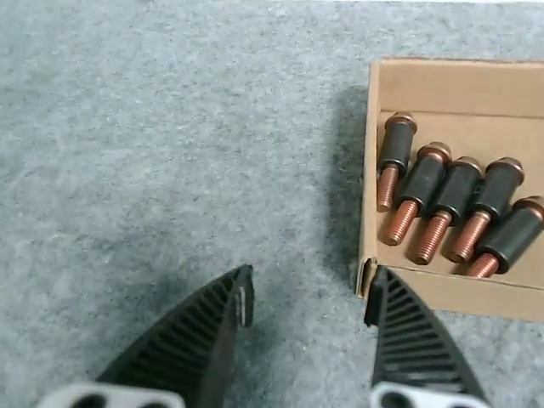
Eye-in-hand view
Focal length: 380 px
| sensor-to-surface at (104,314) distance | 20cm. |
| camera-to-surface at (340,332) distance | 19cm. |
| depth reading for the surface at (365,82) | 31cm. |
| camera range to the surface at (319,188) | 24cm. |
